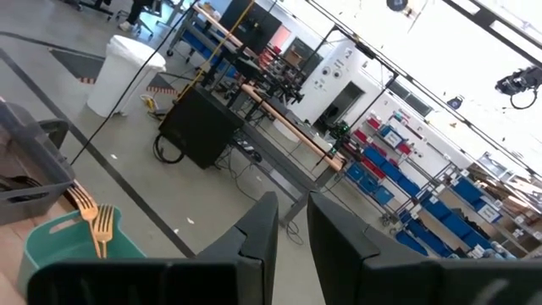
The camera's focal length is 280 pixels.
Input: Can you tell how much farther the camera is from the spot at (x=289, y=119) than from the spot at (x=185, y=221), in m? Roughly is fine. Return JSON.
Output: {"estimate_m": 0.7}
Input: Please compare the spot at (x=83, y=113) and the spot at (x=291, y=52) and say which is nearer to the camera. Return JSON.
Output: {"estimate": "spot at (x=83, y=113)"}
Input: How much distance separates the camera from the spot at (x=536, y=82), in m? Roughly is fine. Return JSON.
Output: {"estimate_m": 3.0}
Input: camera-to-spot at (x=386, y=73) minus camera-to-spot at (x=242, y=73), in m? Roughly is fine. Return JSON.
Output: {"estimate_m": 0.7}
